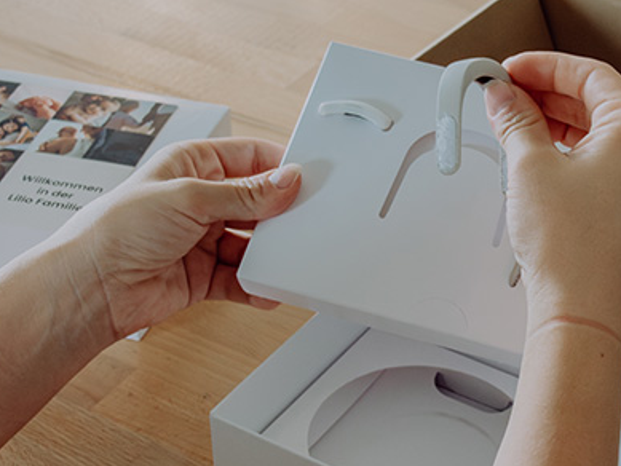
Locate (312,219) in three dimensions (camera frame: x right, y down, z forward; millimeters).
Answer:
(1, -8, 737)

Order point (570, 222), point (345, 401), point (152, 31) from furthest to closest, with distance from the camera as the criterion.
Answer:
point (152, 31) → point (345, 401) → point (570, 222)

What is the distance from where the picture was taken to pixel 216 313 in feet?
2.94

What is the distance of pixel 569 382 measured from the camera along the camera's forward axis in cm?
57

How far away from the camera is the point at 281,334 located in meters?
0.88

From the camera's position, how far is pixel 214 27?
123 cm

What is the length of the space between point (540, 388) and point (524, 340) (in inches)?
3.2

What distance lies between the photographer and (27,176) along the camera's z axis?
966 mm

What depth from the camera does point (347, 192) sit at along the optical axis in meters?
0.74

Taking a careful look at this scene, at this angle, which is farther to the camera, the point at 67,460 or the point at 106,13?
the point at 106,13

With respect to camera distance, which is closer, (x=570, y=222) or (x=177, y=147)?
(x=570, y=222)

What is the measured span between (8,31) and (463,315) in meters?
0.72

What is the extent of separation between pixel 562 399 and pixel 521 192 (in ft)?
0.38

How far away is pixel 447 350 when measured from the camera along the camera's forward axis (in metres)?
0.77

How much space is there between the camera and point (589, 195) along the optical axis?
61cm

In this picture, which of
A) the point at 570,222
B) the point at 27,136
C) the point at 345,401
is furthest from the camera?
the point at 27,136

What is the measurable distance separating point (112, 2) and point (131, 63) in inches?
4.9

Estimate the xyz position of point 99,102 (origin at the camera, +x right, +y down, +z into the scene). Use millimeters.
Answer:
(-160, -100, 1024)

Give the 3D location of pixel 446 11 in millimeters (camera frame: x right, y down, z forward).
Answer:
(130, -211, 1237)

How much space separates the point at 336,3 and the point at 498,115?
2.01ft

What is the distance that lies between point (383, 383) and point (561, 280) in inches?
8.0

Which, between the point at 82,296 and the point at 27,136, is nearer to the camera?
the point at 82,296

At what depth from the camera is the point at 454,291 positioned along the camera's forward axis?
683 millimetres
